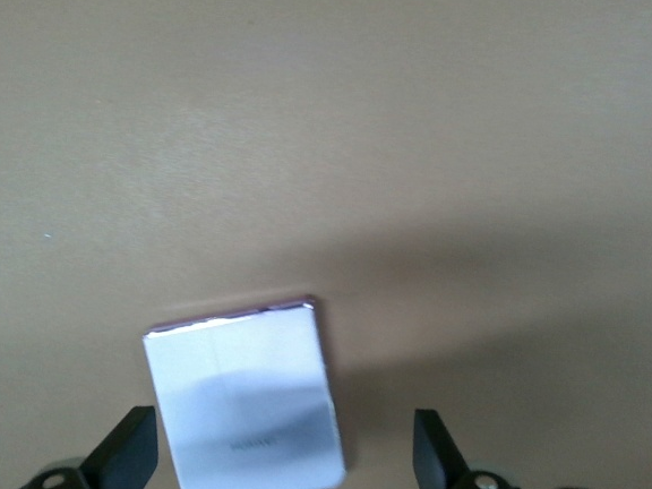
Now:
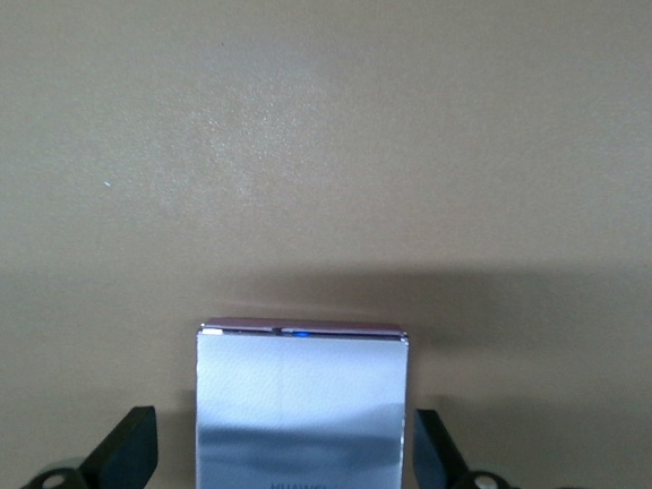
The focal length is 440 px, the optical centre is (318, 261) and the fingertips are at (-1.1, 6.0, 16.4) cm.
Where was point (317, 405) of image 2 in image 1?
[251, 374]
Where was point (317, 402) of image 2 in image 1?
[250, 371]
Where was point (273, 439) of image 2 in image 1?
[222, 409]
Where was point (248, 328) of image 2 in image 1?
[181, 325]
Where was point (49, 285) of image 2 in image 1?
[21, 328]
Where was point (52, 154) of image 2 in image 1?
out of view
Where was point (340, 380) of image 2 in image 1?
[264, 350]
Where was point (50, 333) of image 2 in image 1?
[32, 367]
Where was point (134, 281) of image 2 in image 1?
[89, 309]
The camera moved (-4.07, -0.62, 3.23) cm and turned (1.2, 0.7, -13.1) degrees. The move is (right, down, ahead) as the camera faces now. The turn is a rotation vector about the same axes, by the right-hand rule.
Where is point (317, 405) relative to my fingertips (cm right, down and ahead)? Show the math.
In image 1: (251, 374)
Lens distortion: small
Corrected for the turn = (251, 374) rotated by (-1.2, -0.7, 13.1) degrees = (220, 365)
Parallax in x = 220 - 317 = -97 px
Pixels from centre = 220 - 318 = -98 px
Depth = (focal length * move right - pixels from centre * move ahead) / parallax = (440 * (-4.07) - (-98) * 3.23) / (-97) = (-1790.8 - (-316.54)) / (-97) = -1474.26 / (-97) = 15.2 cm
Right of the camera = (x - centre x) * depth / focal length = (317 - 318) * 15.2 / 440 = 0.0 cm
Down from the camera = (y - centre y) * depth / focal length = (405 - 261) * 15.2 / 440 = 5.0 cm
From the fingertips = (right, down, depth) - fingertips = (0.0, 5.0, 15.2) - (-1.1, 6.0, 16.4) = (1.1, -1.0, -1.2) cm
Would closing now pinch that exact spot? maybe
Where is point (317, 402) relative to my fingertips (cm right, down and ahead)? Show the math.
In image 1: (250, 371)
Lens distortion: small
Corrected for the turn = (250, 371) rotated by (-1.2, -0.7, 13.1) degrees = (220, 362)
Parallax in x = 220 - 317 = -97 px
Pixels from centre = 220 - 318 = -98 px
Depth = (focal length * move right - pixels from centre * move ahead) / parallax = (440 * (-4.07) - (-98) * 3.23) / (-97) = (-1790.8 - (-316.54)) / (-97) = -1474.26 / (-97) = 15.2 cm
Right of the camera = (x - centre x) * depth / focal length = (317 - 318) * 15.2 / 440 = 0.0 cm
Down from the camera = (y - centre y) * depth / focal length = (402 - 261) * 15.2 / 440 = 4.9 cm
From the fingertips = (right, down, depth) - fingertips = (0.0, 4.9, 15.2) - (-1.1, 6.0, 16.4) = (1.1, -1.1, -1.2) cm
Would closing now pinch that exact spot? maybe
